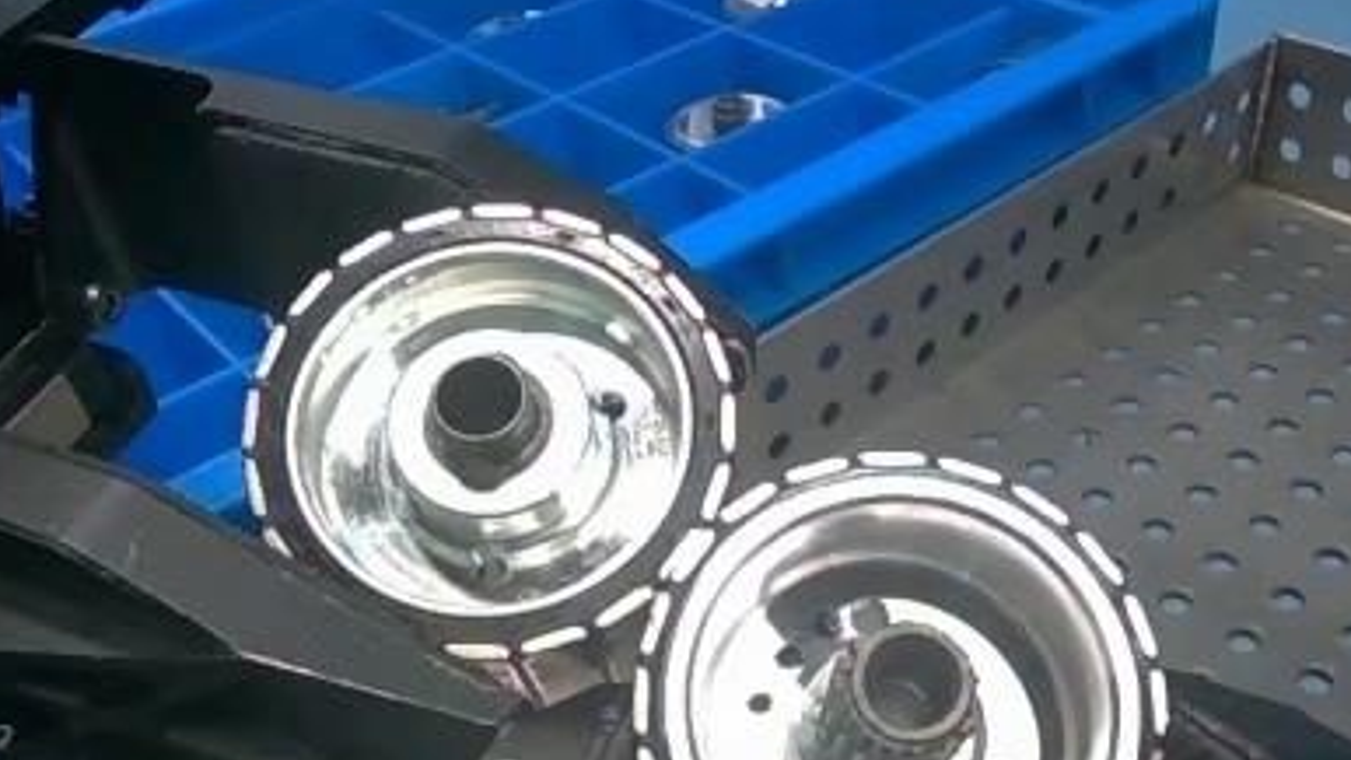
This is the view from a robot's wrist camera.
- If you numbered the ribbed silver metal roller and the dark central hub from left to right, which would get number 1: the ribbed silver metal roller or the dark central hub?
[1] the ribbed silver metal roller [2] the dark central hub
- 2
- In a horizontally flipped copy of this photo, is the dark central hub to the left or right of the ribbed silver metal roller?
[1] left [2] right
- 2
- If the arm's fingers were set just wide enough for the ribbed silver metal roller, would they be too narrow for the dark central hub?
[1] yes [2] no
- 2
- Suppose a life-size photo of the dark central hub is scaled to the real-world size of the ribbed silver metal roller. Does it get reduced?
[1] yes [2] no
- 2
